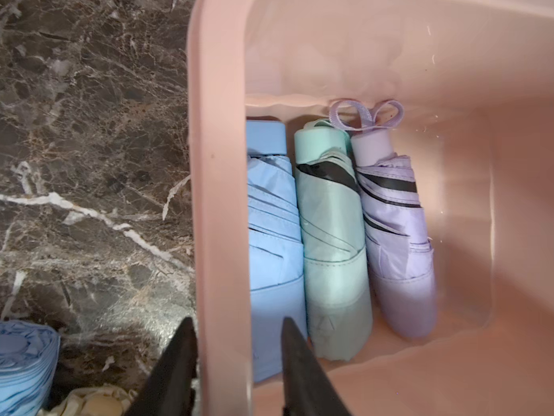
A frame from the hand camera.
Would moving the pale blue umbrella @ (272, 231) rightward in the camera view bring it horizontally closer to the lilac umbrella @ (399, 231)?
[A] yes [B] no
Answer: [A] yes
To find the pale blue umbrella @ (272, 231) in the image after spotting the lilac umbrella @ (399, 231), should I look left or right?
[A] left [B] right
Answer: [A] left
